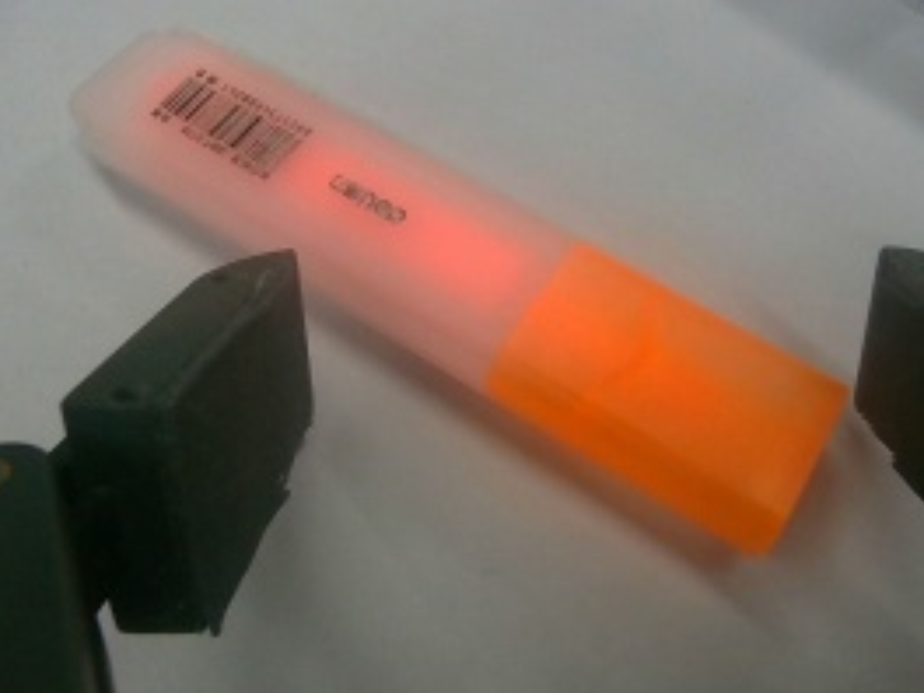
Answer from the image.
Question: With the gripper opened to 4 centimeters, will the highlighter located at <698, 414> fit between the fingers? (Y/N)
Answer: Y

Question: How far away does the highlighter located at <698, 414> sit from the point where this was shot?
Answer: 9.1 centimeters

